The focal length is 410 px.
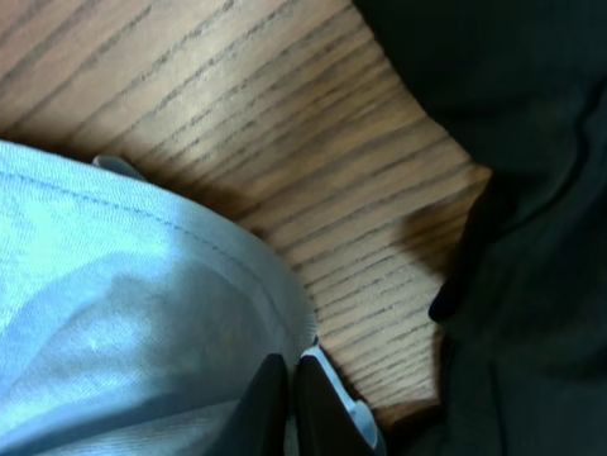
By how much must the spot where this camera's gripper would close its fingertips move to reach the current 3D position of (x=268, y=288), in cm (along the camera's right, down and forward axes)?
(-0.8, -1.4, 4.4)

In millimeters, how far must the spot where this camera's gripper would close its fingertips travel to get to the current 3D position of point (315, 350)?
63

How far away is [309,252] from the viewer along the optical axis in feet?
0.47

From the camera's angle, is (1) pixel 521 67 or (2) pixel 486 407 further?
(2) pixel 486 407

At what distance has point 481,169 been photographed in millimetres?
136

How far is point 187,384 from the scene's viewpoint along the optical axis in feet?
0.43

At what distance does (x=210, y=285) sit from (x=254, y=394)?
0.07 meters

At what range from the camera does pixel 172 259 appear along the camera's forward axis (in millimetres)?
131

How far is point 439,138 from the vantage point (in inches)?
5.17

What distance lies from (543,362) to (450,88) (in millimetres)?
97

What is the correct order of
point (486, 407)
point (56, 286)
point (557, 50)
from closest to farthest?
1. point (557, 50)
2. point (56, 286)
3. point (486, 407)

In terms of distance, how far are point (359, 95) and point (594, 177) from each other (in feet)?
0.24

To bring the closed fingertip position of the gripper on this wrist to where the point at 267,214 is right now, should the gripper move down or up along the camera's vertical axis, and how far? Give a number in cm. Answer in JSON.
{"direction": "up", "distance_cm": 3.9}

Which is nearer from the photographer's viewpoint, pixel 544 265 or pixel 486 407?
pixel 544 265

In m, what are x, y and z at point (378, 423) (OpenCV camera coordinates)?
(0.032, 0.083, 0.174)

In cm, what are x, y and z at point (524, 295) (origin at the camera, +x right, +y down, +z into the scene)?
(6.8, 2.1, 12.8)

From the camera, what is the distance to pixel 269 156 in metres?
0.13

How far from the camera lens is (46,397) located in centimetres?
12.9

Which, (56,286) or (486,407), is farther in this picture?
(486,407)

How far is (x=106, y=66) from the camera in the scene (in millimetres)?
119

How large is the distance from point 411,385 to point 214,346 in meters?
0.09

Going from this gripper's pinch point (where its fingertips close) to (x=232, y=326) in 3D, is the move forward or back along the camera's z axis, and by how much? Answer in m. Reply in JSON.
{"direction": "forward", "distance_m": 0.041}

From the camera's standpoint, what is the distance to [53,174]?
120mm

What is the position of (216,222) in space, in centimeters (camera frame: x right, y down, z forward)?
(-2.7, -0.2, 12.9)

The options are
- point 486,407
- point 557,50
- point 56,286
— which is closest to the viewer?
point 557,50

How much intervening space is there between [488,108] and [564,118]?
2.1 centimetres
